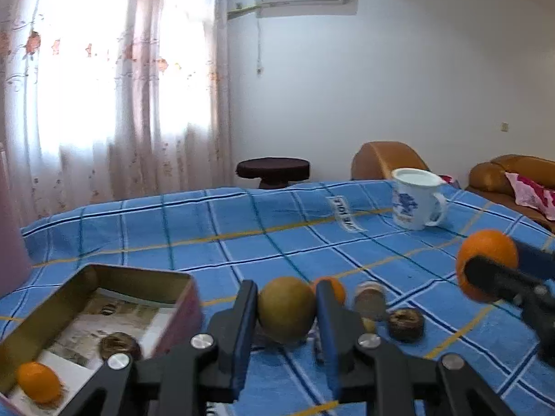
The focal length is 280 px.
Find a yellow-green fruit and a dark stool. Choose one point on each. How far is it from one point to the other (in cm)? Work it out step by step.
Yellow-green fruit: pixel (287, 304), depth ~ 10.6 cm
Dark stool: pixel (275, 172), depth ~ 213.5 cm
Difference across the image ~ 39.3 cm
Depth difference = 213.5 - 10.6 = 202.9 cm
Distance = sqrt(difference across the image**2 + depth difference**2) = sqrt(39.3**2 + 202.9**2) = 206.7 cm
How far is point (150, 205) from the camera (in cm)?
43.6
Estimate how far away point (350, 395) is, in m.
0.065
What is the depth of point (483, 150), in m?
2.262
